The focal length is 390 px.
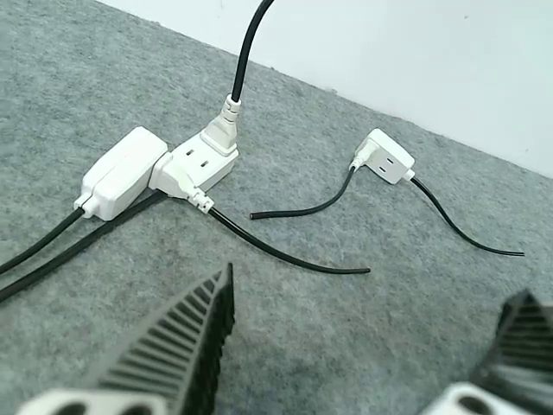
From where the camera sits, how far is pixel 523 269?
1.250 ft

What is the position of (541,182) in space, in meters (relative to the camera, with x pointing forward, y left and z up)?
(0.569, -0.389, 0.039)

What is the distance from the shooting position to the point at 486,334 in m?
0.291

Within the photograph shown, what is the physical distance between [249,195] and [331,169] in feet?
0.330

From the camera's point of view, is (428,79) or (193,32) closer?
(193,32)

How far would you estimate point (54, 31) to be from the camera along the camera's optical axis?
300 millimetres

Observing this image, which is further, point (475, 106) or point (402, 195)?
point (475, 106)

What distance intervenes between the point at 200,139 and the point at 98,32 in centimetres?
15.7

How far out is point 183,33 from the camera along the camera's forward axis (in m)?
0.387

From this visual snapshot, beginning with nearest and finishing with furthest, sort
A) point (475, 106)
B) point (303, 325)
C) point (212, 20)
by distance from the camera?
point (303, 325), point (212, 20), point (475, 106)

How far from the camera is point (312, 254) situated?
26.5 centimetres

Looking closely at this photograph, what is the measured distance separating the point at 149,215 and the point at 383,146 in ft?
0.735

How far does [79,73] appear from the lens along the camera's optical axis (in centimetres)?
28.2

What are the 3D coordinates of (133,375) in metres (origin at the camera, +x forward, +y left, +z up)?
(0.080, 0.029, -0.034)

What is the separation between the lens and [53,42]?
0.292m

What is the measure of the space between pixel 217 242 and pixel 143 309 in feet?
0.203

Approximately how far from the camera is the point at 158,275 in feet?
0.673

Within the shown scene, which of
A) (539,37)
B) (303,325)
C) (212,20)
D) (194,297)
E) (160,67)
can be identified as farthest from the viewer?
(539,37)

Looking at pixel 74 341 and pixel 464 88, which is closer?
pixel 74 341

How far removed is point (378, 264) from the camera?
29.0 cm

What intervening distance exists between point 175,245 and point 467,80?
1.340 feet

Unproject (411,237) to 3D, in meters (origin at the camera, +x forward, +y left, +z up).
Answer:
(0.332, -0.117, -0.024)

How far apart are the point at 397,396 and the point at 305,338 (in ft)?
0.204
